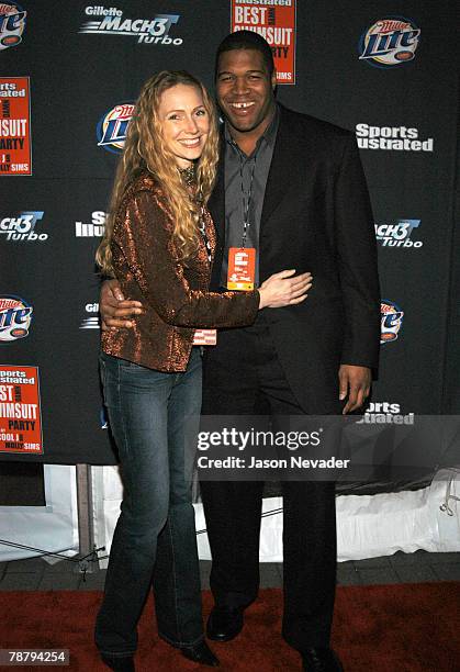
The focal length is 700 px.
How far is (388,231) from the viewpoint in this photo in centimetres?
303

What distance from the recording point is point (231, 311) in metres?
2.09

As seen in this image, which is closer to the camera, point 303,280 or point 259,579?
point 303,280

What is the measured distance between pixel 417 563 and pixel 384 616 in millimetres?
529

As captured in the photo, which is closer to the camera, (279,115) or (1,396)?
(279,115)

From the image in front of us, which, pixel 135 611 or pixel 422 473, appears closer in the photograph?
pixel 135 611

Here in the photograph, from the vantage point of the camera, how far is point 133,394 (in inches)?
82.4

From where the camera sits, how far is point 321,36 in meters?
2.87

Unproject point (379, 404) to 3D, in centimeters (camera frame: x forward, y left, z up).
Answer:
(316, -67, -31)

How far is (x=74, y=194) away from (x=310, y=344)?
1.24 metres

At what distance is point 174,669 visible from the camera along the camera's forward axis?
2.42 metres

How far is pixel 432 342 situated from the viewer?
310cm

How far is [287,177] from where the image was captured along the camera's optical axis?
2.30 metres

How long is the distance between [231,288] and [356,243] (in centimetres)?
44

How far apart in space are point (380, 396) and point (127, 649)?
1.52 metres

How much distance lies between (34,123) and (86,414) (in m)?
1.25

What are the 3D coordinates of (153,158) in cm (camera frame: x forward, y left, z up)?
(198, 22, 50)

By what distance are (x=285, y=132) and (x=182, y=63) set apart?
2.51 feet

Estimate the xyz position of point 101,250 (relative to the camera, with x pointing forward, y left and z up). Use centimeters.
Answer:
(214, 39, 26)

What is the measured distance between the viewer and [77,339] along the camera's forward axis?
3025mm

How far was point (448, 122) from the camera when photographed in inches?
115
